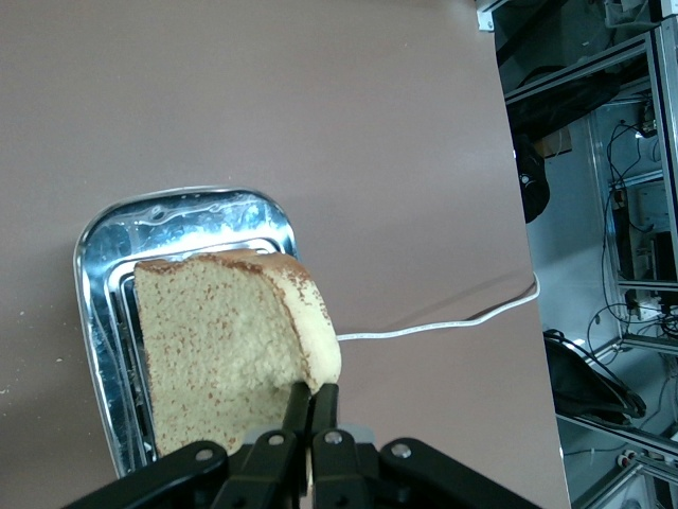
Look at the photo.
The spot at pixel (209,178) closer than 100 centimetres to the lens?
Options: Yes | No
Yes
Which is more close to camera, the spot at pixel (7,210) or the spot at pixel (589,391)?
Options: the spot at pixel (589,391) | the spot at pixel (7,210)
the spot at pixel (7,210)
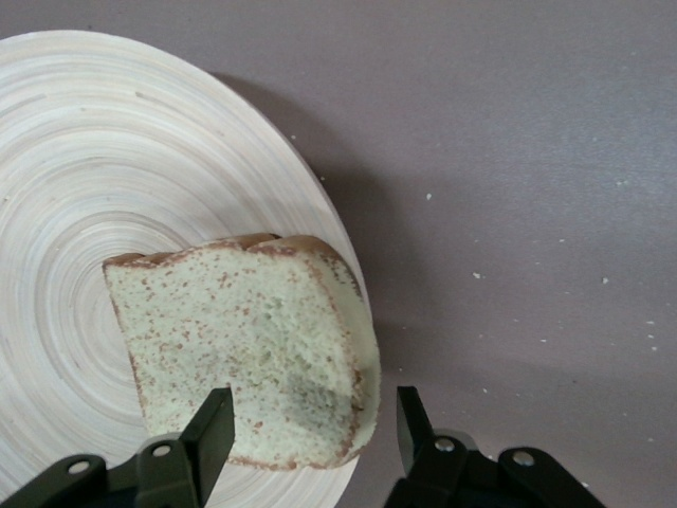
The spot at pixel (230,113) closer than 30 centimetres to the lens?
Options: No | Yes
Yes
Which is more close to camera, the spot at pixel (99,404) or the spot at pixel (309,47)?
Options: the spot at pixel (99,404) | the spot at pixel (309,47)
the spot at pixel (309,47)
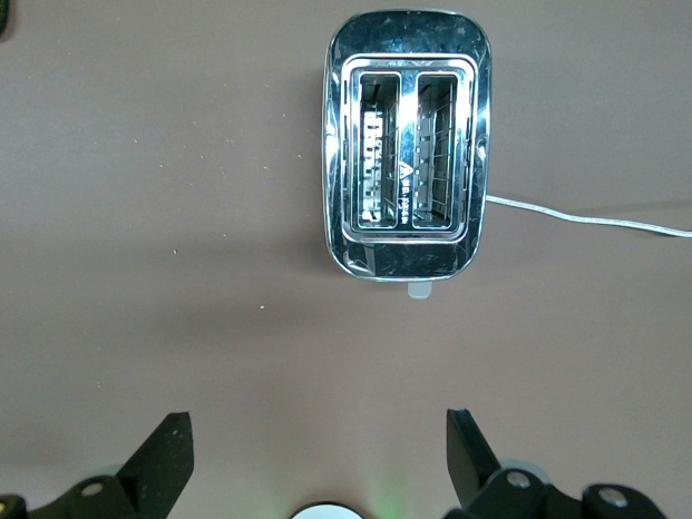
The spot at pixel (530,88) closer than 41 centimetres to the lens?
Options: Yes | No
No
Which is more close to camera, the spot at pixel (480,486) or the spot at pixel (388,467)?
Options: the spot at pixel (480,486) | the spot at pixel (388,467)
the spot at pixel (480,486)
